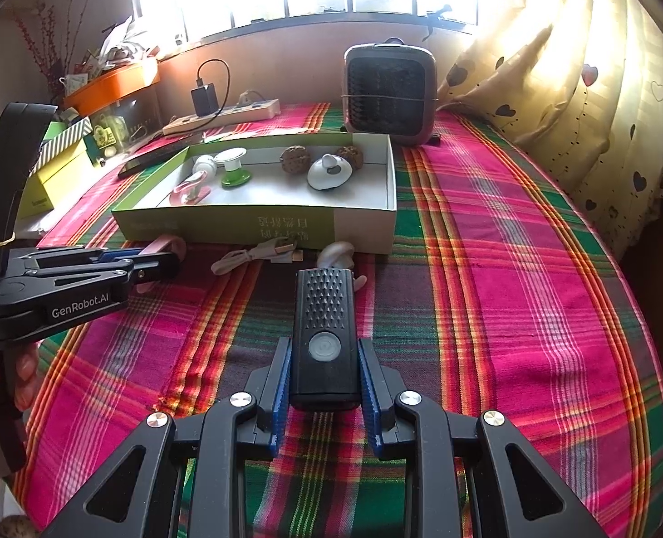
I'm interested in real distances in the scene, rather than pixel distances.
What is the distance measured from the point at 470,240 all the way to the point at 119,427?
0.870ft

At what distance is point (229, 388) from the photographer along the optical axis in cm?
12.5

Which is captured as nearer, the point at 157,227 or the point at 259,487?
the point at 259,487

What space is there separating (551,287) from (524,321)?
0.156 ft

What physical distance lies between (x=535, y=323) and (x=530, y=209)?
147 millimetres

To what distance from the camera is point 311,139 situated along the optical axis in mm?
272

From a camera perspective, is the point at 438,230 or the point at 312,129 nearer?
the point at 438,230

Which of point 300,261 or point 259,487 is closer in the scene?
point 259,487

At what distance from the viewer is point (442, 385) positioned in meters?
0.121

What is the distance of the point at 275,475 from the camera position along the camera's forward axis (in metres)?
0.095

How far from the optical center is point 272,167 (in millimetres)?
287

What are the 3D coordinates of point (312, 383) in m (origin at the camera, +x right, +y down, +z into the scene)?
(-0.007, 0.042, 0.096)

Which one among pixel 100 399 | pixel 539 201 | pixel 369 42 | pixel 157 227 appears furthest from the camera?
pixel 369 42

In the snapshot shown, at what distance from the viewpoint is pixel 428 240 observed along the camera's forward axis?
0.639 ft

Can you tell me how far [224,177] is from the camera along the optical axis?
270 millimetres

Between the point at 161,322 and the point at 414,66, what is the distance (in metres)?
0.346

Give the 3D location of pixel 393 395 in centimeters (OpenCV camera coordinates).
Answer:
(1.9, 3.9, 7.9)

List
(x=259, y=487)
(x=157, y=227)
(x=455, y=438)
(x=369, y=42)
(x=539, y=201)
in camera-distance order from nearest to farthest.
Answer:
1. (x=455, y=438)
2. (x=259, y=487)
3. (x=157, y=227)
4. (x=539, y=201)
5. (x=369, y=42)

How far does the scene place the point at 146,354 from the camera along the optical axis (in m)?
0.137

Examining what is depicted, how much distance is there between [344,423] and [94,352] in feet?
0.566

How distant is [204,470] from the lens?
0.046 meters

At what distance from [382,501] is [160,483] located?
8.9 cm

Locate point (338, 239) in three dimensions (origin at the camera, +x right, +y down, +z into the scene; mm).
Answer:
(4, -19, 179)
